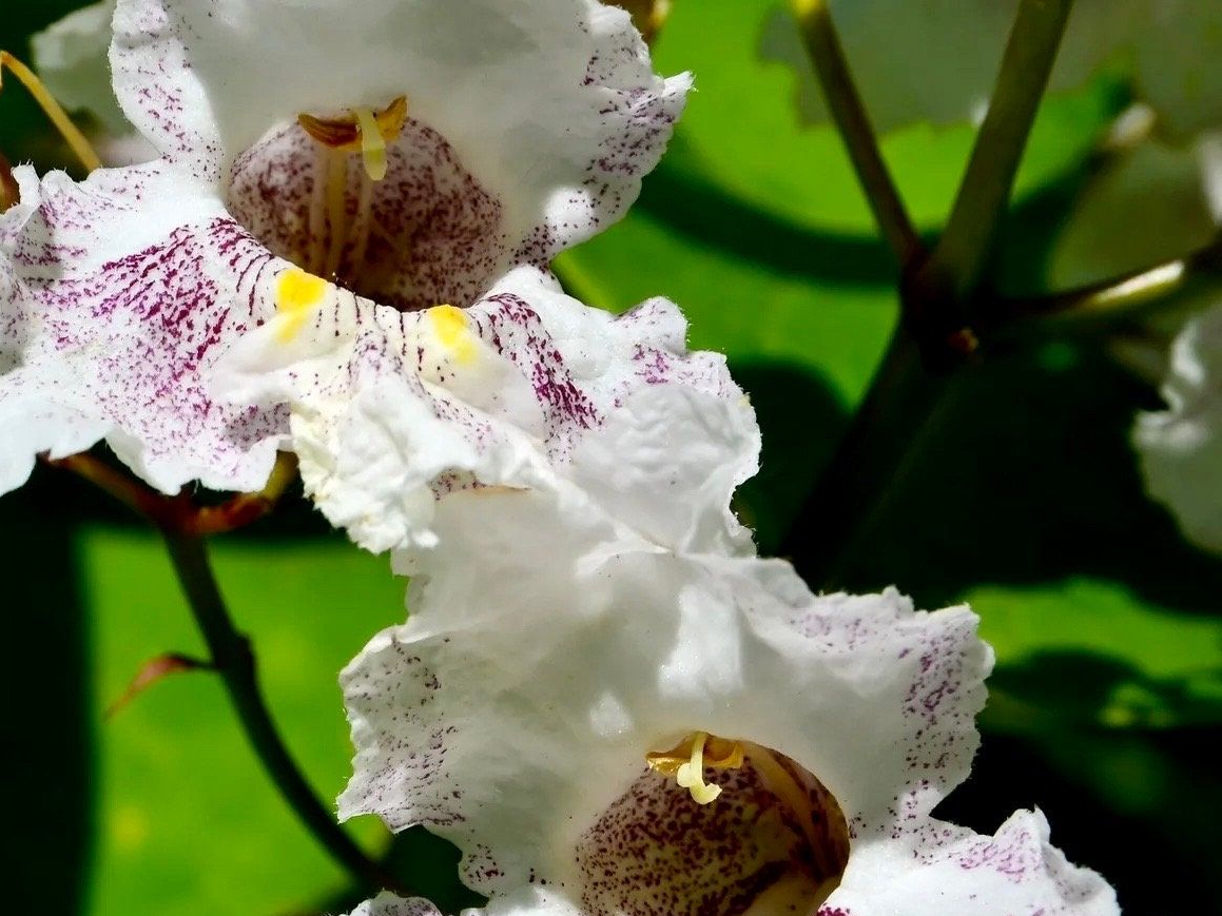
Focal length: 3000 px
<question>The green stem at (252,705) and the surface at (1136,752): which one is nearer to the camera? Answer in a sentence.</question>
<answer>The green stem at (252,705) is in front.</answer>
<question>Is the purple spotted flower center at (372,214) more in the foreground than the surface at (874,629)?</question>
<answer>no</answer>
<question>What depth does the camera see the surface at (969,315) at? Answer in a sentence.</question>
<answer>The surface at (969,315) sits about 5.7in away.</answer>
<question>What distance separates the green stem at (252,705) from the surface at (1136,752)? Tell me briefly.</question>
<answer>Just about 2.4in.</answer>
